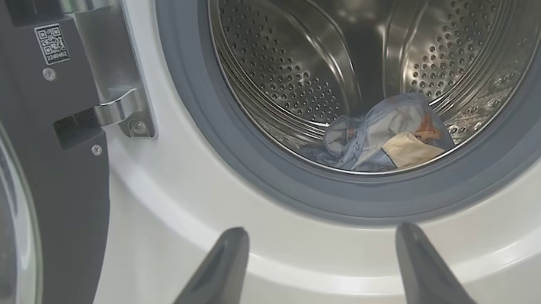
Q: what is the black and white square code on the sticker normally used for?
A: it's scanned with a phone or reader to bring up information.
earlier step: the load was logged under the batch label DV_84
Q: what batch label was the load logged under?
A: the load was logged under batch label DV_84.
Q: How far from the camera would you say the grey gasket @ (378, 203) is in metres? Format: JSON
A: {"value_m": 0.345}
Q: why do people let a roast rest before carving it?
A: resting helps the meat hold on to its juices when it's cut.
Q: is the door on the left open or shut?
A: the door is swung open.
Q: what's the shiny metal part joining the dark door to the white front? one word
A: hinge
